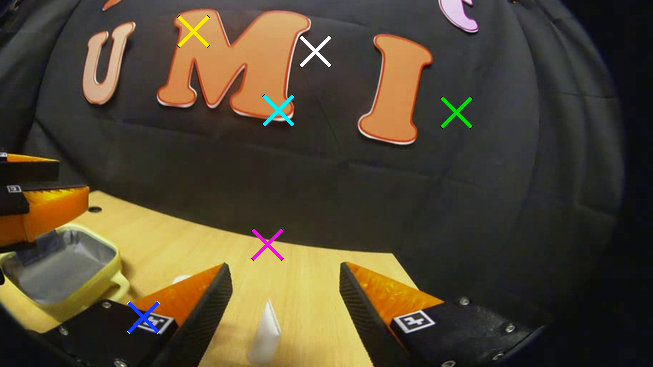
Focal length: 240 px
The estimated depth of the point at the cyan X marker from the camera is 48.6 cm.
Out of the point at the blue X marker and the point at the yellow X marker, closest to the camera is the point at the blue X marker.
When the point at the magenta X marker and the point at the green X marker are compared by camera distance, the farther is the point at the magenta X marker.
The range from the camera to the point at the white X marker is 45.3 cm.
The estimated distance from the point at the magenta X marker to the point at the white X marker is 58.8 cm.
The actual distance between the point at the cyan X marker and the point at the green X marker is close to 47.0 cm.
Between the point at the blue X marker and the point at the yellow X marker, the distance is 65.6 cm.
